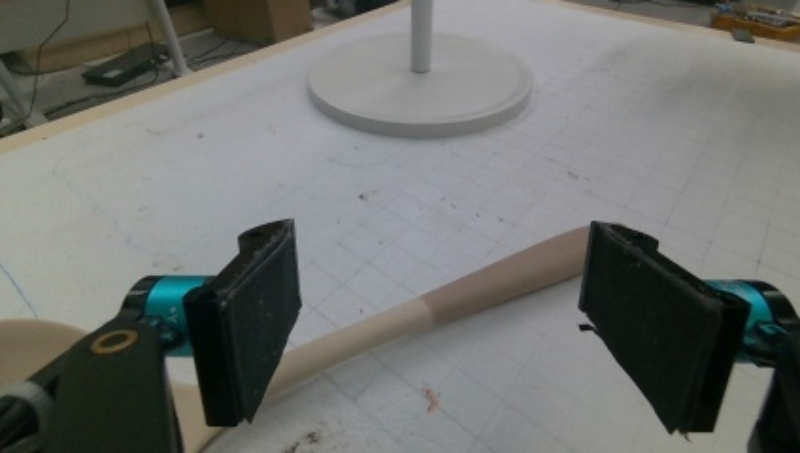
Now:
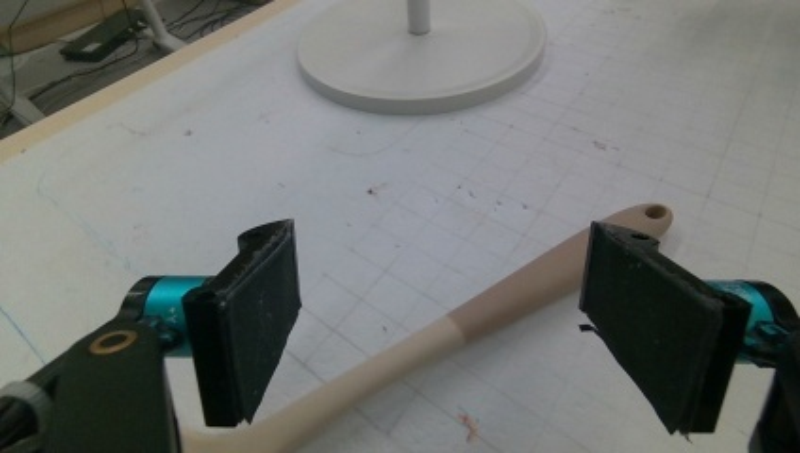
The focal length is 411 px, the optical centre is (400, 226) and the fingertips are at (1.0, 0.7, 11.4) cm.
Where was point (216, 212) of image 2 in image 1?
[217, 202]
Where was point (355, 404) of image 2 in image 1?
[323, 370]
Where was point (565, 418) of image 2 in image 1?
[520, 397]
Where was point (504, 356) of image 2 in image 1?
[469, 341]
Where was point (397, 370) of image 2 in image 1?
[368, 340]
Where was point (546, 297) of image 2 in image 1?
[512, 292]
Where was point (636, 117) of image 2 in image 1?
[608, 156]
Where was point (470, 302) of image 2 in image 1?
[443, 288]
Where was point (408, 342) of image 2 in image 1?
[379, 316]
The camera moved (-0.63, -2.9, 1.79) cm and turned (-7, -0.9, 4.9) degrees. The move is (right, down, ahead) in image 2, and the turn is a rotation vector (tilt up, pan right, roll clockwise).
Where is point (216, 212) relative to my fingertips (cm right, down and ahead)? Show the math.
Same point in image 1: (217, 202)
Lens distortion: small
Corrected for the turn = (217, 202) rotated by (7, 0.9, -4.9) degrees = (219, 167)
Parallax in y = 167 − 212 = -45 px
Pixels from centre = 167 − 226 = -59 px
Depth = (focal length × move down − pixels from centre × move ahead) / parallax = (411 × (-2.9) − (-59) × 1.79) / (-45) = (-1191.9 − (-105.61)) / (-45) = -1086.29 / (-45) = 24.1 cm
Right of the camera = (x − centre x) × depth / focal length = (216 − 400) × 24.1 / 411 = -10.8 cm
Down from the camera = (y − centre y) × depth / focal length = (212 − 226) × 24.1 / 411 = -0.8 cm
Offset = (right, down, depth) − fingertips = (-10.8, -0.8, 24.1) − (1.0, 0.7, 11.4) = (-11.8, -1.5, 12.7) cm
Would closing now pinch that exact spot? no
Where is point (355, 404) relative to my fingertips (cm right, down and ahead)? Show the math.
Same point in image 1: (323, 370)
Lens distortion: small
Corrected for the turn = (323, 370) rotated by (7, 0.9, -4.9) degrees = (342, 321)
Parallax in y = 321 − 404 = -83 px
Pixels from centre = 321 − 226 = 95 px
Depth = (focal length × move down − pixels from centre × move ahead) / parallax = (411 × (-2.9) − 95 × 1.79) / (-83) = (-1191.9 − 170.05) / (-83) = -1361.95 / (-83) = 16.4 cm
Right of the camera = (x − centre x) × depth / focal length = (355 − 400) × 16.4 / 411 = -1.8 cm
Down from the camera = (y − centre y) × depth / focal length = (404 − 226) × 16.4 / 411 = 7.1 cm
Offset = (right, down, depth) − fingertips = (-1.8, 7.1, 16.4) − (1.0, 0.7, 11.4) = (-2.8, 6.4, 5.0) cm
Would closing now pinch that exact spot? no
